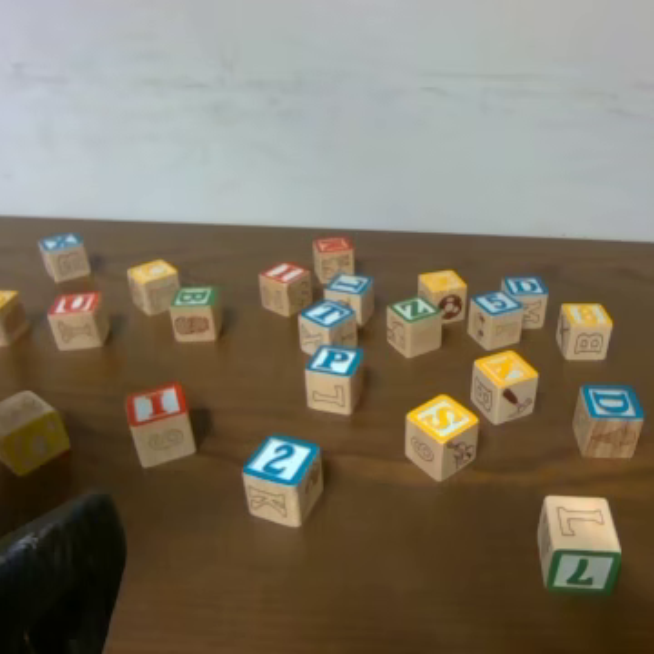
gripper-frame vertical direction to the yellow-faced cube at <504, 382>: down
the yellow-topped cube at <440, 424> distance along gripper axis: 19.1 centimetres
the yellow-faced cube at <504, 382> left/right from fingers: right 5.2 centimetres
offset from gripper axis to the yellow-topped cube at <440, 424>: right 1.4 centimetres and down 10.7 centimetres
